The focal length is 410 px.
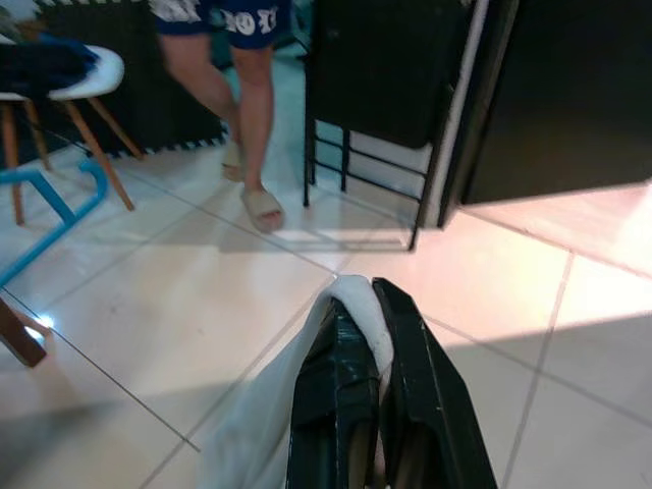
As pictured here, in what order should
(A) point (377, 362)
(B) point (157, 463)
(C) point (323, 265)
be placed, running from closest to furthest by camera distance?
1. (A) point (377, 362)
2. (B) point (157, 463)
3. (C) point (323, 265)

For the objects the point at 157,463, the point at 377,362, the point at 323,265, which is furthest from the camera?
the point at 323,265

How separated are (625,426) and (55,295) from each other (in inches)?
54.08

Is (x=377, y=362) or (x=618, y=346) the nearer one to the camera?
(x=377, y=362)

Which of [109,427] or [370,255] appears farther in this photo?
[370,255]

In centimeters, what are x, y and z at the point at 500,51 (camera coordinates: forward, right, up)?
(95.1, 40.9, 43.0)

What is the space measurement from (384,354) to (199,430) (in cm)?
87.5

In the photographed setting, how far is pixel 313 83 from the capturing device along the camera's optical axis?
111.5 cm

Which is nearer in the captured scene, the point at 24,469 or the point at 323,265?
the point at 24,469

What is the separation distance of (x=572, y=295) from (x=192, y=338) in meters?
0.952

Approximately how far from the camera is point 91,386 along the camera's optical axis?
2.953ft

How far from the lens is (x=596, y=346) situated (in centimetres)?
93.7

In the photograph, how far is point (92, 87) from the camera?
1.117 meters

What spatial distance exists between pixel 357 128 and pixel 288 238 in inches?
14.77

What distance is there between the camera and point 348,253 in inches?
46.27

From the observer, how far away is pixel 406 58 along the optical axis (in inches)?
37.03

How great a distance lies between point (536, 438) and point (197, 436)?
67.4 cm

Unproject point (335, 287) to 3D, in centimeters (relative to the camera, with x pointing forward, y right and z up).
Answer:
(9.1, 0.2, -1.1)

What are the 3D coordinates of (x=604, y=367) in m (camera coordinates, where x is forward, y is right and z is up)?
(0.903, 0.620, -0.289)

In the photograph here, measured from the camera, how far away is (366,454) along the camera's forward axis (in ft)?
0.209

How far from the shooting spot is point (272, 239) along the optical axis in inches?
48.48

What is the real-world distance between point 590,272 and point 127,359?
1194 mm

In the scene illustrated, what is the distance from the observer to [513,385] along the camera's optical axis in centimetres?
87.9
